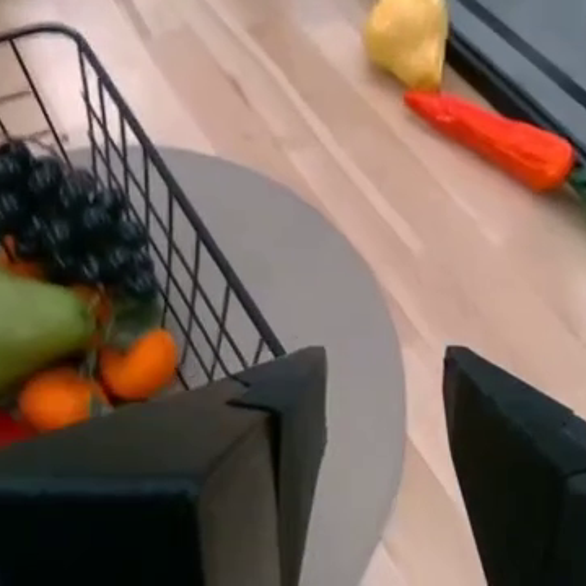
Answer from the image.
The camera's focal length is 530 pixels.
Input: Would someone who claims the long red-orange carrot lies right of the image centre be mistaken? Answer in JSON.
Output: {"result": "no"}
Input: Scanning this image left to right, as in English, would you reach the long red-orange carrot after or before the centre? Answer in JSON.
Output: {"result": "after"}
